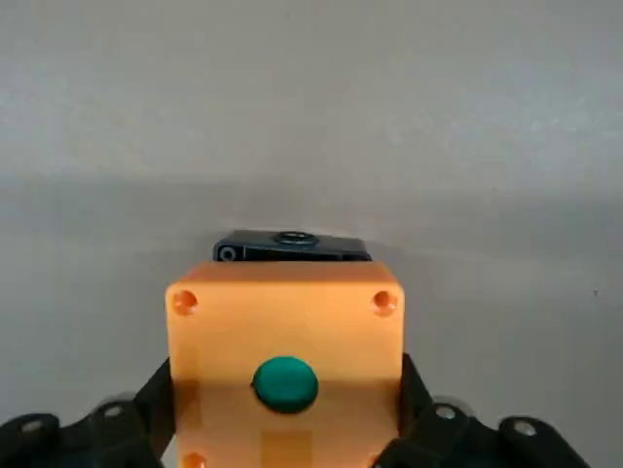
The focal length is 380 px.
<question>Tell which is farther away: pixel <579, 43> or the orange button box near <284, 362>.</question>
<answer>pixel <579, 43></answer>
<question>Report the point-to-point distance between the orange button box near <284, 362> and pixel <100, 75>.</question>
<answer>16cm</answer>
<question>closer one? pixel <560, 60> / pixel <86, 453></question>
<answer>pixel <86, 453></answer>
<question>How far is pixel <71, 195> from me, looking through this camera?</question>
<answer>19cm</answer>
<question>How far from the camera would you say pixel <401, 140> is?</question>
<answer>19cm</answer>
